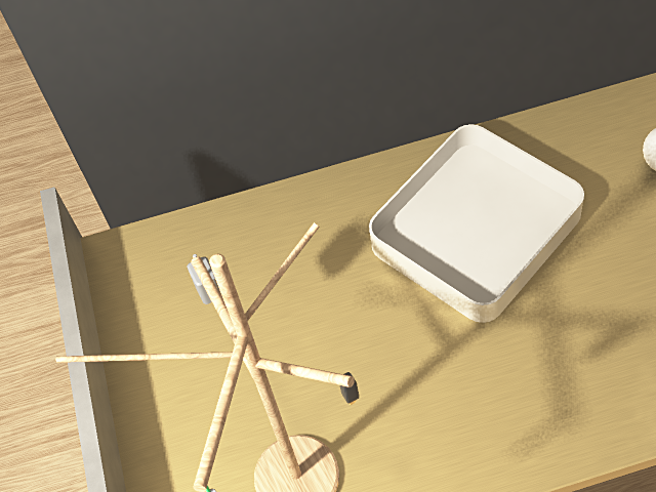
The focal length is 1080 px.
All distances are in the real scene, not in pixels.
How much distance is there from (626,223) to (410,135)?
662 millimetres

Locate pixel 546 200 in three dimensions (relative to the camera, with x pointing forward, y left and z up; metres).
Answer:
(1.472, -0.299, 0.062)

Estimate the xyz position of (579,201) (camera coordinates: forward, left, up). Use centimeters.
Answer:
(141.5, -33.1, 5.9)

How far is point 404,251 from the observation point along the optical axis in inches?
57.17

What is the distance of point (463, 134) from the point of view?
151.3cm

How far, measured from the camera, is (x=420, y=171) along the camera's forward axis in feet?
4.832

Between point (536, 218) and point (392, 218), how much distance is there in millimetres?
196

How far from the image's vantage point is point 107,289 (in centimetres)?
147.4

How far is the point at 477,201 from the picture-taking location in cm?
148.3

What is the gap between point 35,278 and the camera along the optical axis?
7.300 feet

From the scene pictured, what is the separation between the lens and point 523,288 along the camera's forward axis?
4.613 ft

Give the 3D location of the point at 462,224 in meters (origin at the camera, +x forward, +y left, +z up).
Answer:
(1.465, -0.183, 0.029)

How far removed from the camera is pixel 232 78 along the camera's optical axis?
1.777 m

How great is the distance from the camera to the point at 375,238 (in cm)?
141.8

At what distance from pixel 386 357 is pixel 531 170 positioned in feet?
1.109
